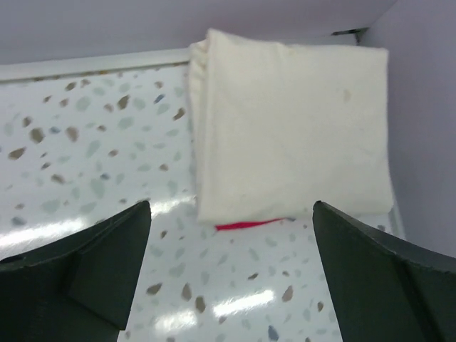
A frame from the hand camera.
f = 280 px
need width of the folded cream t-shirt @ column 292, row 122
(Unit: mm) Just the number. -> 256
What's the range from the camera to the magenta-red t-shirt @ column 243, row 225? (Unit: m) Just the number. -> 0.364
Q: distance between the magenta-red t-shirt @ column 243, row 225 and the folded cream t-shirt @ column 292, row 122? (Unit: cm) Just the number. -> 14.7
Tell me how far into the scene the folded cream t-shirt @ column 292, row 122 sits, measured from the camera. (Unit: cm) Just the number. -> 35.7
